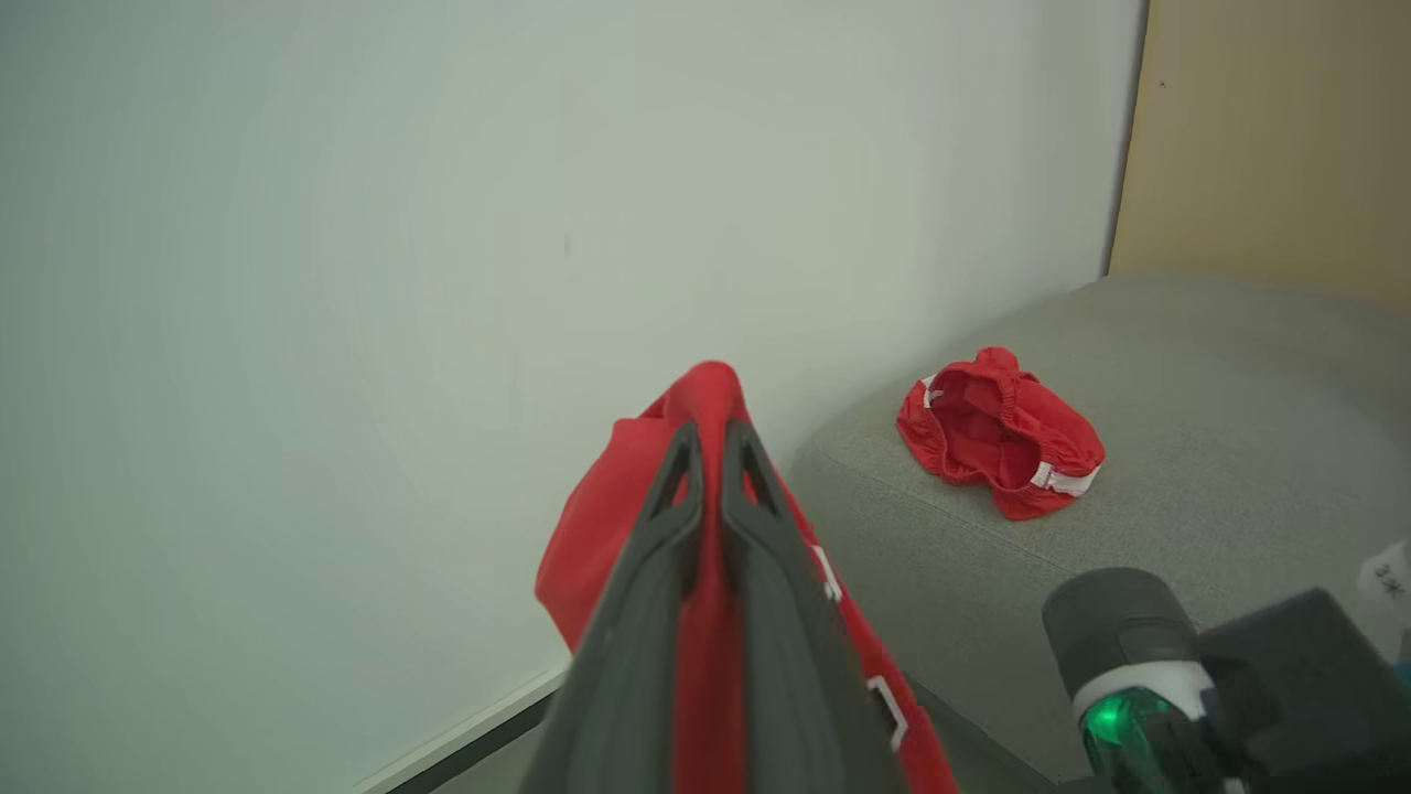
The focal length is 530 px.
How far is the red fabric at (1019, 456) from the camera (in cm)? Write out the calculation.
Real span ≈ 17.1 cm
Opposite edges: (933, 379), (1070, 502)
Span in pixels = √((1070 - 933)² + (502 - 379)²) = 184 px
Distance = focal length · real span / span in pixels = 530 · 17.1 / 184 = 49.3 cm
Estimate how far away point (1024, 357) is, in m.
0.76
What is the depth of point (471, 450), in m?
0.56
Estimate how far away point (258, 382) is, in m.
0.43
